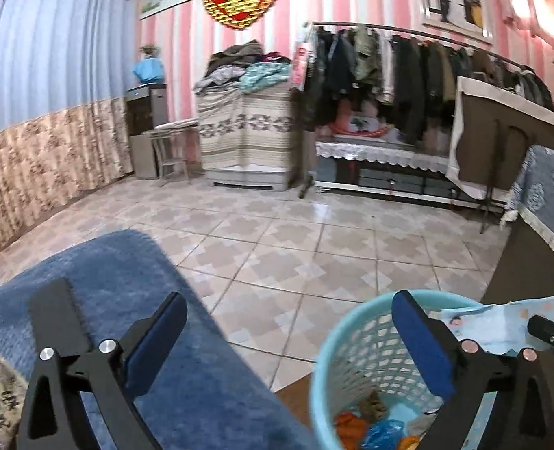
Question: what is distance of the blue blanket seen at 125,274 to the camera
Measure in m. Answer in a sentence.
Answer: The depth of the blue blanket seen at 125,274 is 0.29 meters.

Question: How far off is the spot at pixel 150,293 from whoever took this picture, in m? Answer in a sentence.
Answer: The depth of the spot at pixel 150,293 is 0.27 meters.

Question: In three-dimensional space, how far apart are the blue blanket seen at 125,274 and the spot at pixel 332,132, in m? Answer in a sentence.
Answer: The spot at pixel 332,132 lies at a distance from the blue blanket seen at 125,274 of about 2.02 meters.

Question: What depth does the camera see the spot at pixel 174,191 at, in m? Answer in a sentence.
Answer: From the look of it, the spot at pixel 174,191 is 2.07 meters from the camera.

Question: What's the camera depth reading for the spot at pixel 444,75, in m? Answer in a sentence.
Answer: The range from the camera to the spot at pixel 444,75 is 1.18 meters.

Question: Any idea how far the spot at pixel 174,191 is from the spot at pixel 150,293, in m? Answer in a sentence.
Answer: The distance separating the spot at pixel 174,191 and the spot at pixel 150,293 is roughly 1.98 meters.

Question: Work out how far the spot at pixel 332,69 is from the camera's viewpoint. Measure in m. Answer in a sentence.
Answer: The photo places the spot at pixel 332,69 at a depth of 1.41 meters.

